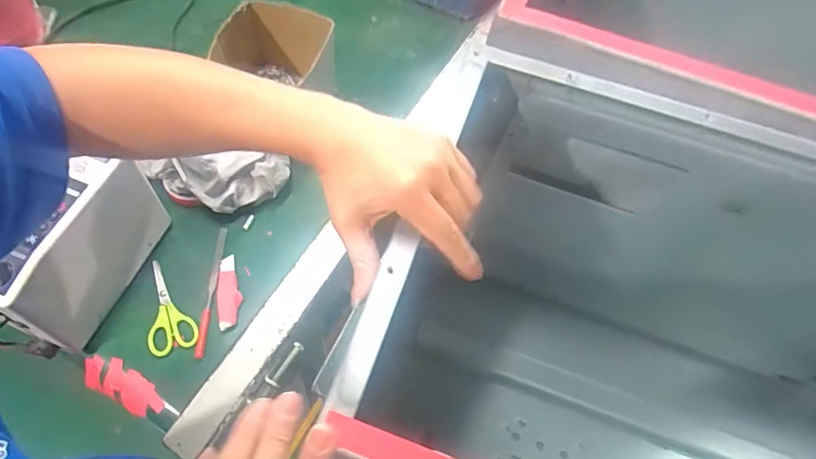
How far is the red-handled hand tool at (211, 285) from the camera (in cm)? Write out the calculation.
Edge pixels: (223, 227), (197, 359)
Physical span across the view ≈ 17.0 cm
Apparent span = √((223 - 197)² + (359 - 227)²) = 135 px
Focal length ≈ 480 px
Distance from the camera = focal length × physical span / apparent span = 480 × 17.0 / 135 = 60.4 cm
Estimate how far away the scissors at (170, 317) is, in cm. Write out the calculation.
Edge pixels: (157, 262), (151, 354)
Physical span across the view ≈ 11.4 cm
Apparent span = √((157 - 151)² + (354 - 262)²) = 92 px
Distance from the camera = focal length × physical span / apparent span = 480 × 11.4 / 92 = 59.5 cm
